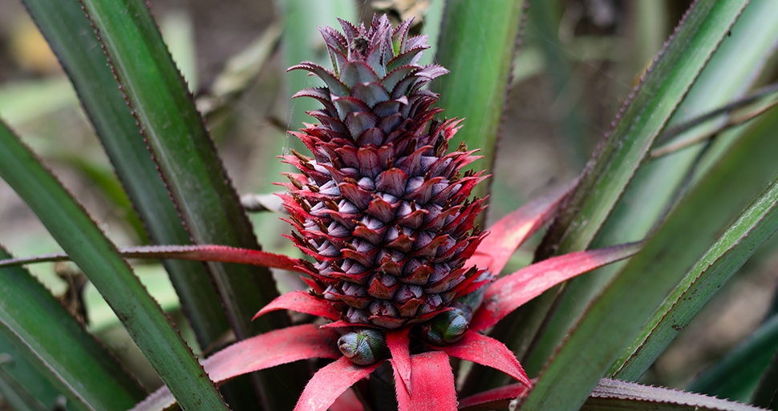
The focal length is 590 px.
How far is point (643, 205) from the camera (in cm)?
41.1
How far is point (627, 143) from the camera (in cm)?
33.4
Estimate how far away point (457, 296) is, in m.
0.296
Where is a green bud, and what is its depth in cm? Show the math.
Pixel: (447, 325)
Endpoints: (424, 339), (472, 311)
Size in the image = √((472 - 424)² + (339 - 311)²) = 56 px
Physical size ≈ 2.6 cm
Depth = focal length · physical size / size in the image = 590 · 2.6 / 56 = 27.4 cm
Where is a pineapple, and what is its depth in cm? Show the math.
Pixel: (382, 183)
Endpoints: (363, 25), (397, 328)
Size in the image = √((397 - 363)² + (328 - 25)²) = 305 px
Physical size ≈ 14.3 cm
Depth = focal length · physical size / size in the image = 590 · 14.3 / 305 = 27.7 cm
